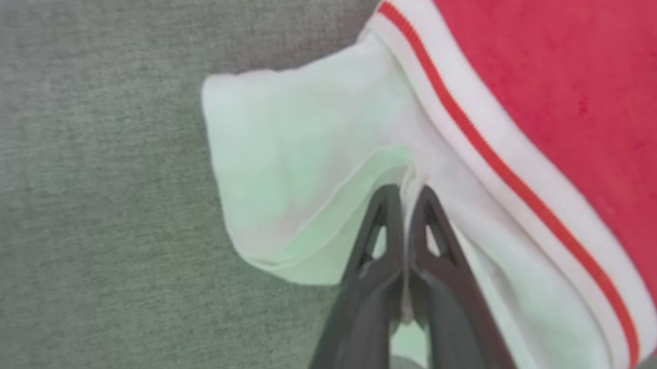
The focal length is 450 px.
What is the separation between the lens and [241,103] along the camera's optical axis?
0.125 meters

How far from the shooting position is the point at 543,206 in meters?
0.126

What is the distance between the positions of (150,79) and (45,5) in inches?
1.34

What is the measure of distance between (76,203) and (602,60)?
6.29 inches

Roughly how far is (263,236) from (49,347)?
6.7cm

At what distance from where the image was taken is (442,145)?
0.416 ft

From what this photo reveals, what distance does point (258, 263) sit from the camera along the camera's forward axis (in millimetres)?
134

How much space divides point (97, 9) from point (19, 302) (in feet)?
0.273

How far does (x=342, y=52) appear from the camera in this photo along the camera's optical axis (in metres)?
0.124

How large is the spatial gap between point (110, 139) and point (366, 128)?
70 millimetres

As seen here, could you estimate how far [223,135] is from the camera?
0.416 ft

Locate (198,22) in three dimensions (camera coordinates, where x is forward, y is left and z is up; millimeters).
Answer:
(130, 36, 46)

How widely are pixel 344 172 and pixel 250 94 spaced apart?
3.3 cm

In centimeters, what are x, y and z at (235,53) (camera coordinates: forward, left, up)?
(13.1, 2.6, 3.7)

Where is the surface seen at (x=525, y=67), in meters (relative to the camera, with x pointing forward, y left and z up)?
(0.124, -0.058, 0.034)

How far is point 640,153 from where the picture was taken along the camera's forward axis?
5.18 inches

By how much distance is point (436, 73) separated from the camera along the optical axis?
12.2cm

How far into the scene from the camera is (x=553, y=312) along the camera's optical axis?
0.128 meters
